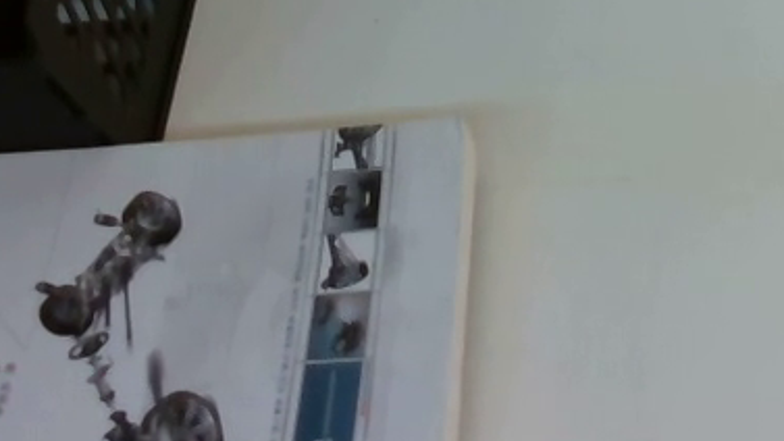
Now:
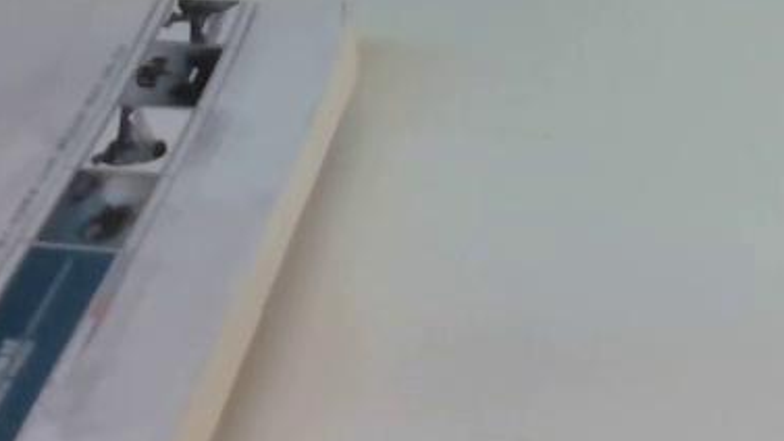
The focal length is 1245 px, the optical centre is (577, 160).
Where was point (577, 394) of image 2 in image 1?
[680, 400]
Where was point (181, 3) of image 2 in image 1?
[341, 133]
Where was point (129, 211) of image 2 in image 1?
[359, 325]
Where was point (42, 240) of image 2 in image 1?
[310, 358]
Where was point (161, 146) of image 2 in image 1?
[363, 266]
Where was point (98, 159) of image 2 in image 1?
[325, 284]
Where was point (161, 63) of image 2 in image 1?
[342, 191]
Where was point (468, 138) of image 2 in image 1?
[568, 190]
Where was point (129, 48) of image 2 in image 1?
[316, 182]
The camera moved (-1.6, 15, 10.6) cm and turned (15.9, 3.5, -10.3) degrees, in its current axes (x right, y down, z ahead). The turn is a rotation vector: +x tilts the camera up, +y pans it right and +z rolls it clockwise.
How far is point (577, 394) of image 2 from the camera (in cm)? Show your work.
Same point in image 1: (680, 400)
Lens distortion: small
With the camera's turn undone = (680, 400) rotated by (-15.9, -3.5, 10.3) degrees = (528, 796)
Disparity in y = 796 - 394 = 402 px
Pixels from centre = 796 - 160 = 636 px
Depth = (focal length * move down - pixels from centre * move ahead) / disparity = (1245 * 15 - 636 * 10.6) / 402 = (18675 - 6741.6) / 402 = 11933.4 / 402 = 29.7 cm
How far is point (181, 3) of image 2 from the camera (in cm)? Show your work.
Same point in image 1: (341, 133)
Lens distortion: small
With the camera's turn undone = (341, 133) rotated by (-15.9, -3.5, 10.3) degrees = (230, 434)
Disparity in y = 434 - 3 = 431 px
Pixels from centre = 434 - 160 = 274 px
Depth = (focal length * move down - pixels from centre * move ahead) / disparity = (1245 * 15 - 274 * 10.6) / 431 = (18675 - 2904.4) / 431 = 15770.6 / 431 = 36.6 cm
